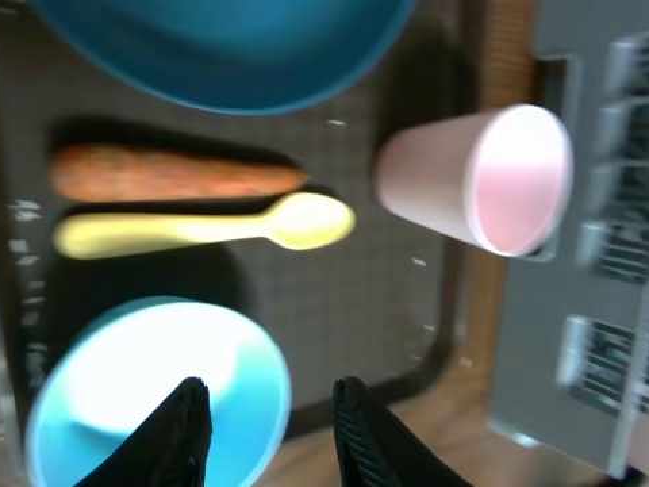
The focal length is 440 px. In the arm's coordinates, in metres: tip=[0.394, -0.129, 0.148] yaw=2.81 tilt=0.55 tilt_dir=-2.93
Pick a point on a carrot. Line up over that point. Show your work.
Carrot: at (103, 173)
Spot straight below the gripper: (129, 259)
Offset right in the picture ≈ -0.013 m
Offset up in the picture ≈ 0.045 m
Picture right, in the arm's axes = (cos(yaw), sin(yaw)) = (cos(2.81), sin(2.81)) = (-0.946, 0.326)
Picture up, in the arm's axes = (-sin(yaw), cos(yaw)) = (-0.326, -0.946)
Move = offset right × picture right + offset up × picture up = -0.013 × (-0.946, 0.326) + 0.045 × (-0.326, -0.946) = (-0.002, -0.047) m
Goal = tip + move = (0.394, -0.129) + (-0.002, -0.047) = (0.392, -0.176) m
Distance to move = √((-0.002)² + (-0.047)²) = 0.047 m
Lined up to begin with (within 0.02 m)? 0.047 ≥ 0.02, so no
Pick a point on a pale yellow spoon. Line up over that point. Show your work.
Pale yellow spoon: at (307, 222)
Spot straight below the gripper: (129, 259)
Offset right in the picture ≈ 0.100 m
Offset up in the picture ≈ 0.016 m
Picture right, in the arm's axes = (cos(yaw), sin(yaw)) = (cos(2.81), sin(2.81)) = (-0.946, 0.326)
Picture up, in the arm's axes = (-sin(yaw), cos(yaw)) = (-0.326, -0.946)
Move = offset right × picture right + offset up × picture up = 0.100 × (-0.946, 0.326) + 0.016 × (-0.326, -0.946) = (-0.100, 0.017) m
Goal = tip + move = (0.394, -0.129) + (-0.100, 0.017) = (0.294, -0.112) m
Distance to move = √((-0.100)² + 0.017²) = 0.101 m
Lined up to begin with (within 0.02 m)? 0.101 ≥ 0.02, so no
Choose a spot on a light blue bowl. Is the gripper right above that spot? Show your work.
Light blue bowl: at (79, 430)
Spot straight below the gripper: (129, 259)
Offset right in the picture ≈ -0.030 m
Offset up in the picture ≈ -0.088 m
Picture right, in the arm's axes = (cos(yaw), sin(yaw)) = (cos(2.81), sin(2.81)) = (-0.946, 0.326)
Picture up, in the arm's axes = (-sin(yaw), cos(yaw)) = (-0.326, -0.946)
Move = offset right × picture right + offset up × picture up = -0.030 × (-0.946, 0.326) + (-0.088) × (-0.326, -0.946) = (0.057, 0.073) m
Goal = tip + move = (0.394, -0.129) + (0.057, 0.073) = (0.451, -0.056) m
Distance to move = √(0.057² + 0.073²) = 0.093 m
Lined up (within 0.02 m)? 0.093 ≥ 0.02, so no
